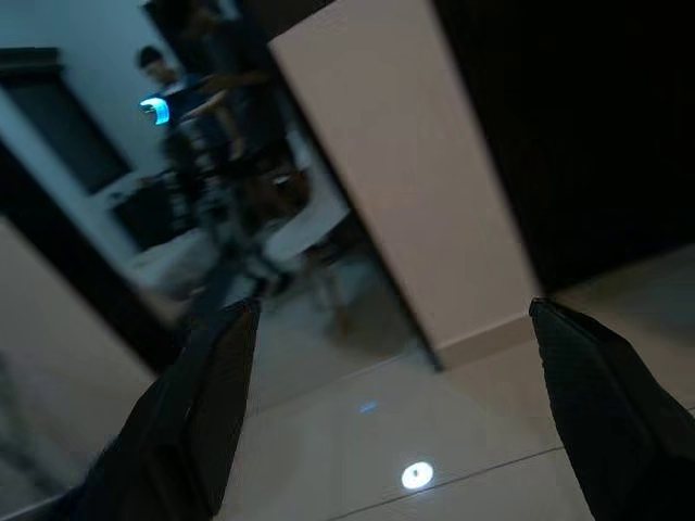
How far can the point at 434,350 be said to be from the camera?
1.17 m

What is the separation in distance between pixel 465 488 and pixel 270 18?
1.03 m

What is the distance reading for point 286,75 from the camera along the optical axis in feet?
2.94

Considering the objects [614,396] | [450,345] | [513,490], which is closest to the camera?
[614,396]

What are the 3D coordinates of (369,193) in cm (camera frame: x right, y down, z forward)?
(5.0, -13.9, 99.7)

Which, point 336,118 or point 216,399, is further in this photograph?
point 336,118

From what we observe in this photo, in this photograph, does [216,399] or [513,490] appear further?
[513,490]

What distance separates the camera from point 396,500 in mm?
967

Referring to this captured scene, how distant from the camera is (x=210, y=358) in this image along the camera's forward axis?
78 mm

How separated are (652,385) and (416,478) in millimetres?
1037

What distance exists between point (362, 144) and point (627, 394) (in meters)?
0.92

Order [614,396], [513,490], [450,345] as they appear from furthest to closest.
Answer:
[450,345]
[513,490]
[614,396]

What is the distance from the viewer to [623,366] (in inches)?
3.06

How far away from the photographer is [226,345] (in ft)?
0.28

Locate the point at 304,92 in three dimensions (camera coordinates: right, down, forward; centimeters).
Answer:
(-8.9, -33.5, 91.0)

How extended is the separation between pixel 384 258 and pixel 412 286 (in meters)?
0.10

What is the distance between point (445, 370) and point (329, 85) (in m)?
0.79

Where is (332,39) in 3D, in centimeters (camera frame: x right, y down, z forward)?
(-2.9, -42.6, 86.9)

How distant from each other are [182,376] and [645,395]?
77 millimetres

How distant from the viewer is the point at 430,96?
90.8 cm

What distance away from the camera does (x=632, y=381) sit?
0.07 meters

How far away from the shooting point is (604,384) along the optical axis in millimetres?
77
